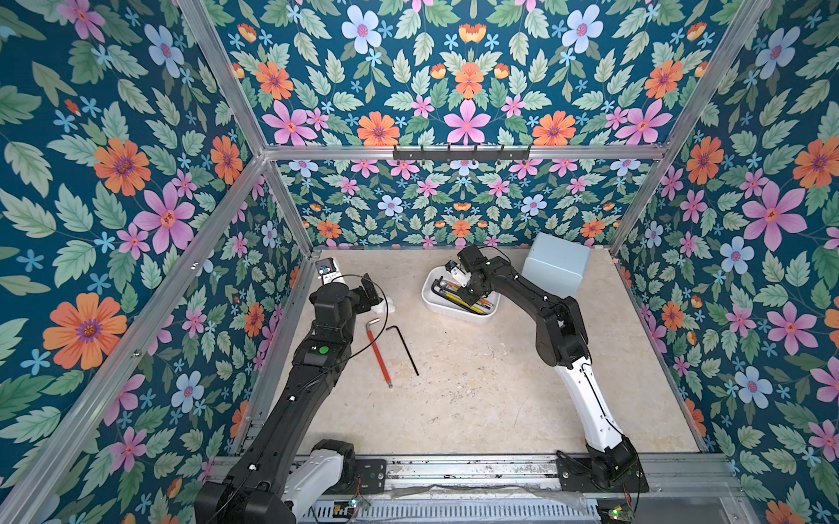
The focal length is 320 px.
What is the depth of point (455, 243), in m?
1.251
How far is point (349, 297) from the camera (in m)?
0.585
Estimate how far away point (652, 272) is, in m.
1.051
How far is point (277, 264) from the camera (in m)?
1.085
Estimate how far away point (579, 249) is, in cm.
100.6
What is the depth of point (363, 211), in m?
1.134
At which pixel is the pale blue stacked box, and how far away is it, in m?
(560, 265), 0.957 m
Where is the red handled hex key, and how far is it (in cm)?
(369, 333), 100.0 cm
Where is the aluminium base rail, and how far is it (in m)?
(567, 480), 0.745 m
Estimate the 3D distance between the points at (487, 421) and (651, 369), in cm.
51.4
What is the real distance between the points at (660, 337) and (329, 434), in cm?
102.0
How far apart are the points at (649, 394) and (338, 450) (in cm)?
81.5
